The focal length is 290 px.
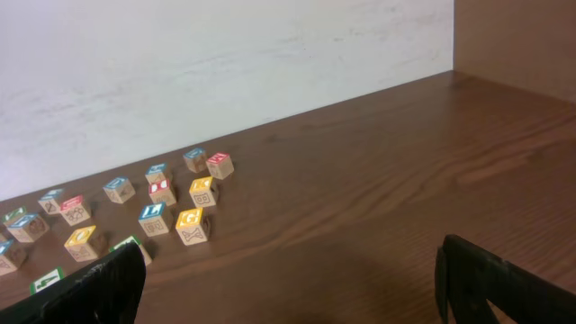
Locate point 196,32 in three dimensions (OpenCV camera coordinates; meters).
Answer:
(-0.158, -0.229, 0.520)

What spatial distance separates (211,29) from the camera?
523mm

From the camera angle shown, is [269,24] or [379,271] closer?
[379,271]

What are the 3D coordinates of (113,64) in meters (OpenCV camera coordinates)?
(-0.302, -0.170, 0.512)

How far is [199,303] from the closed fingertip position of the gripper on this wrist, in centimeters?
23.2

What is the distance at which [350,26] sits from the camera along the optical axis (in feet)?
1.899

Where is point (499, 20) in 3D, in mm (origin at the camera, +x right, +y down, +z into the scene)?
(394, -259, 532)

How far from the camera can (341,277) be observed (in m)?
0.277

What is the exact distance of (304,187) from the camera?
1.345 feet

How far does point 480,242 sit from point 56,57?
0.659 m

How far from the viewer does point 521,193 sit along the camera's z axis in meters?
0.319

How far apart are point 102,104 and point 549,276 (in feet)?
2.171

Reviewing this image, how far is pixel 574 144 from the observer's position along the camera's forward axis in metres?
0.371

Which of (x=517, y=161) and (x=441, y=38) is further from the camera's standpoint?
(x=441, y=38)

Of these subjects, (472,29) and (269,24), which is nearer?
(269,24)

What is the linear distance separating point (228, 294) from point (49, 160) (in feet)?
1.637

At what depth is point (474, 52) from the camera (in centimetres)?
60.0

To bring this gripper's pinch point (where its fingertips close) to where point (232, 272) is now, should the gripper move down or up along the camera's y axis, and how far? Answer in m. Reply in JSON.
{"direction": "down", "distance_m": 0.083}

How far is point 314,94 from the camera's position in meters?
0.627

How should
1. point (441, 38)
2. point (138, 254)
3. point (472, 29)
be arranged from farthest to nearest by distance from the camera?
point (441, 38) → point (472, 29) → point (138, 254)

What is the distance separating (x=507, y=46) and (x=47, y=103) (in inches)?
33.03

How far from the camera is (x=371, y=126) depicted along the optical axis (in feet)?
1.716

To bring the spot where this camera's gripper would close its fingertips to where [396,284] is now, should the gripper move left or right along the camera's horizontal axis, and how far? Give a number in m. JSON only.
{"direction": "right", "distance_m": 0.100}

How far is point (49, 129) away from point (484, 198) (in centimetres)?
69.8

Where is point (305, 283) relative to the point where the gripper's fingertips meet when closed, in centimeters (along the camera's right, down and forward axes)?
(2.0, 8.3, 18.4)

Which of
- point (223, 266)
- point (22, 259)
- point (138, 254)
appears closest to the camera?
point (138, 254)

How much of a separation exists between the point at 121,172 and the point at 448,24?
2.449 feet
